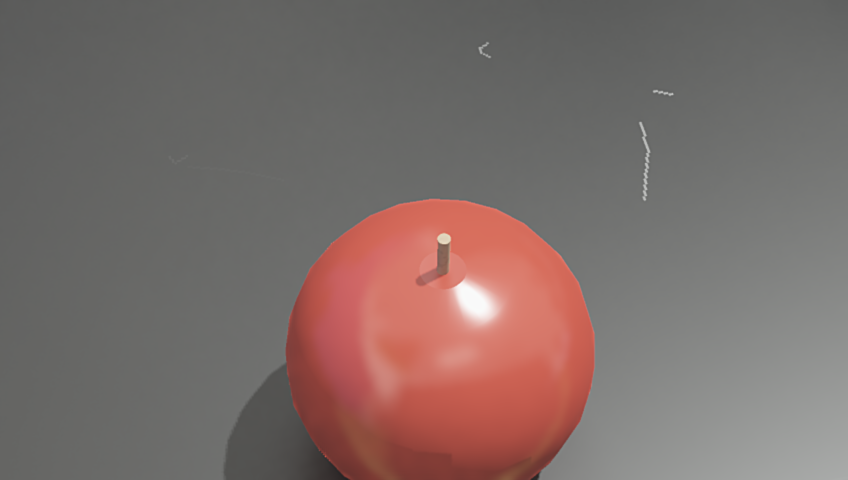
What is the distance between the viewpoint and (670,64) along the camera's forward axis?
453mm

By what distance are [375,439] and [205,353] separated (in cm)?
7.3

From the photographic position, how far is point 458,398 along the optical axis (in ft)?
1.093

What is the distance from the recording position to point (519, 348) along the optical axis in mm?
336

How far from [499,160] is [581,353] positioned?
0.312 feet

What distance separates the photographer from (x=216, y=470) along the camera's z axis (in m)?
0.380

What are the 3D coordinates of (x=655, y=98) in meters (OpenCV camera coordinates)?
(0.059, -0.036, 0.446)

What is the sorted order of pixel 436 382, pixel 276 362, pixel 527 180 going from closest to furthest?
1. pixel 436 382
2. pixel 276 362
3. pixel 527 180

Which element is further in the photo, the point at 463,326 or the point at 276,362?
the point at 276,362

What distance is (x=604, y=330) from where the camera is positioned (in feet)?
1.322

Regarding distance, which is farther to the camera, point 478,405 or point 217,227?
point 217,227

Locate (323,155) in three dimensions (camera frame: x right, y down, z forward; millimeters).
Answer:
(-25, -21, 433)

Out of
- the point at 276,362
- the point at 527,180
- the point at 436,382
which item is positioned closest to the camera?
the point at 436,382

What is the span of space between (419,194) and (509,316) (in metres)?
0.094

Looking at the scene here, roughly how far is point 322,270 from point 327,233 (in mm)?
67

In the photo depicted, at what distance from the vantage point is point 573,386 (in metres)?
0.346

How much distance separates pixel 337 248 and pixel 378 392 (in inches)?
1.37

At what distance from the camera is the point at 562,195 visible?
42.7 centimetres

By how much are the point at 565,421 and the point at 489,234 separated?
4.0 cm

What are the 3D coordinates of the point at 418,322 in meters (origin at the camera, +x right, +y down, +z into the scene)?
(-0.001, 0.016, 0.335)

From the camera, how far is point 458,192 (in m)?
0.427

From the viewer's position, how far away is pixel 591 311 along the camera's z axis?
0.406 meters
